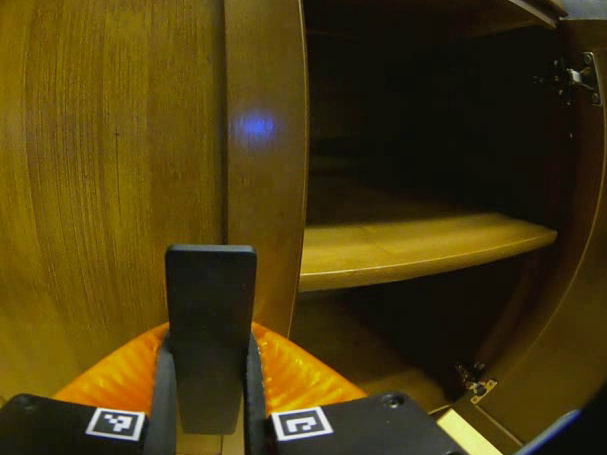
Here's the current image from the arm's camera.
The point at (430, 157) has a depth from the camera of 439 millimeters.
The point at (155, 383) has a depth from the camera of 87 millimeters.
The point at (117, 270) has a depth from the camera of 136 millimeters.
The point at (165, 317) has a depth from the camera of 155 millimeters.
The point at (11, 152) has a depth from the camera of 97 millimeters.
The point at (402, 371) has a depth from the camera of 418 millimeters.
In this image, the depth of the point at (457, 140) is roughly 370 millimeters.
